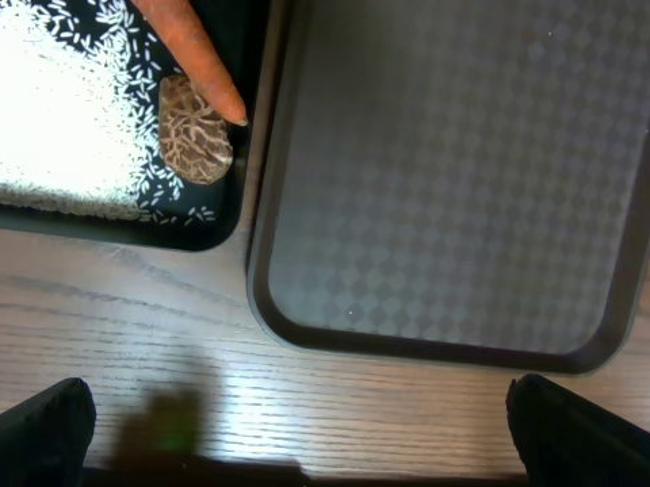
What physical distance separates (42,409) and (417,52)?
292 mm

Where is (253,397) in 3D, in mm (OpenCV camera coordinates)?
(-49, 105, 299)

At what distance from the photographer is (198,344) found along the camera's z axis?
0.938ft

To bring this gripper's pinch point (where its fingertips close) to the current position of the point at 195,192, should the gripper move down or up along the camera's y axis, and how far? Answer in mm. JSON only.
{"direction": "up", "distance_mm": 65}

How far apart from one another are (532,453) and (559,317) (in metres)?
0.294

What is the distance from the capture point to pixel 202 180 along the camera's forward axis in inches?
9.63

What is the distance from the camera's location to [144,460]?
286mm

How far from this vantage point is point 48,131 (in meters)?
0.246

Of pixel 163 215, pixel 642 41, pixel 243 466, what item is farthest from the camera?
pixel 642 41

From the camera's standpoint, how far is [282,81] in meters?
0.272

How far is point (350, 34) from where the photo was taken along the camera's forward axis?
0.283m

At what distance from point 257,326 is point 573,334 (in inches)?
9.73

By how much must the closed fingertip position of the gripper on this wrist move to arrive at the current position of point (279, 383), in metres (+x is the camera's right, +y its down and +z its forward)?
(-0.026, 0.063, 0.208)

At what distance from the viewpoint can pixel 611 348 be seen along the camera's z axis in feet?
1.143

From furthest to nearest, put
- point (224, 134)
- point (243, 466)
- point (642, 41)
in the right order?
1. point (642, 41)
2. point (243, 466)
3. point (224, 134)

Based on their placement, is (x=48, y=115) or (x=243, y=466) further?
(x=243, y=466)

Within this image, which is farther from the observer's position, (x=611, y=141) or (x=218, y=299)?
(x=611, y=141)

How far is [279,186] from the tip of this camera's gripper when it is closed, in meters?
0.203

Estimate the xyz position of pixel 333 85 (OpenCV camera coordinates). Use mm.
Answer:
(5, -102, 284)

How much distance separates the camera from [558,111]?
0.325 meters

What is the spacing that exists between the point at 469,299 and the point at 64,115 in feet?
0.962

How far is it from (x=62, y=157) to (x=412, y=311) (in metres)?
0.247

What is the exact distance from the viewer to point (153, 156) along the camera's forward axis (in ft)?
0.855

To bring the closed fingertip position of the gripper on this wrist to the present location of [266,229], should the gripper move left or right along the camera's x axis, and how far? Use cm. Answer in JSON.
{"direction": "left", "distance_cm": 3.3}

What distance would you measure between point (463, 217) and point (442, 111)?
7.5 cm

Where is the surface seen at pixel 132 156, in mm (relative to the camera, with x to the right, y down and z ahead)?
(-116, -53, 258)

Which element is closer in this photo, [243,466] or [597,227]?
[243,466]
